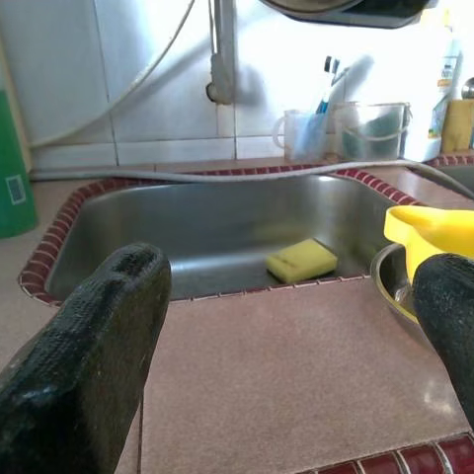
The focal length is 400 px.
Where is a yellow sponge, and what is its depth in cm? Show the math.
Location: (301, 261)
Endpoints: (270, 274), (330, 251)
Size in pixels = sqrt((330 - 270)^2 + (274 - 251)^2) = 64 px
Real size: about 10.4 cm
Distance from the camera = focal length * real size / size in pixels = 400 * 10.4 / 64 = 65.0 cm
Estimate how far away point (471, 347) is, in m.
0.08
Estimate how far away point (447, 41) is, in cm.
59.6
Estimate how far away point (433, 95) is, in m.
0.62
